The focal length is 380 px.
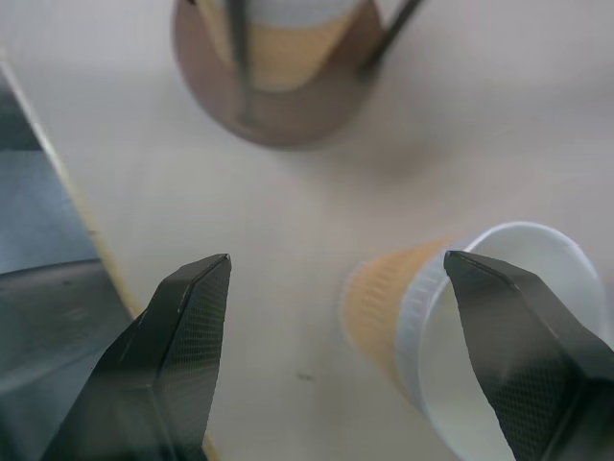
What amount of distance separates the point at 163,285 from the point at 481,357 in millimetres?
71

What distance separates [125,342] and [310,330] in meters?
0.14

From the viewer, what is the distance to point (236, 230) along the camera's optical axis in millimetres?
195

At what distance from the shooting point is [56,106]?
18.4 centimetres

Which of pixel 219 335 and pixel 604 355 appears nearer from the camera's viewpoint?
pixel 604 355

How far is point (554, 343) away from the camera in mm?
64

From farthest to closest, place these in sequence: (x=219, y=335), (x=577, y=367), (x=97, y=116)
(x=97, y=116) > (x=219, y=335) > (x=577, y=367)

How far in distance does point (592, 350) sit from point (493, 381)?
0.074 ft

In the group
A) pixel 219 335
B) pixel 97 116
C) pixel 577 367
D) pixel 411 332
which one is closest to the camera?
pixel 577 367

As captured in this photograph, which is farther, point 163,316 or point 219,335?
point 219,335

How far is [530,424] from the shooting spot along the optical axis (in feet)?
0.22

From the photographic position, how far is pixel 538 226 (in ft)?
0.38

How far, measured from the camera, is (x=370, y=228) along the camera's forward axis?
0.676 ft

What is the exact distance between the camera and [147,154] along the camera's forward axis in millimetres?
190

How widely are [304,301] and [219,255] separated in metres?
0.10

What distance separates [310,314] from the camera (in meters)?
0.20

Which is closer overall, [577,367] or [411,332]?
[577,367]

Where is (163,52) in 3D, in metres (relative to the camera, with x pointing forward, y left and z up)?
(0.192, 0.071, 0.091)

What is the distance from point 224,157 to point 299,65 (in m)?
0.06

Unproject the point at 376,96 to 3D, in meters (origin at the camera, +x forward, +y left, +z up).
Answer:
(0.200, -0.040, 0.071)

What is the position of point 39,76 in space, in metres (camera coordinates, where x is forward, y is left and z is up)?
(0.183, 0.128, 0.075)

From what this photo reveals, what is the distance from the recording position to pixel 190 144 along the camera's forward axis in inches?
7.60

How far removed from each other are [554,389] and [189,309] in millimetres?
65
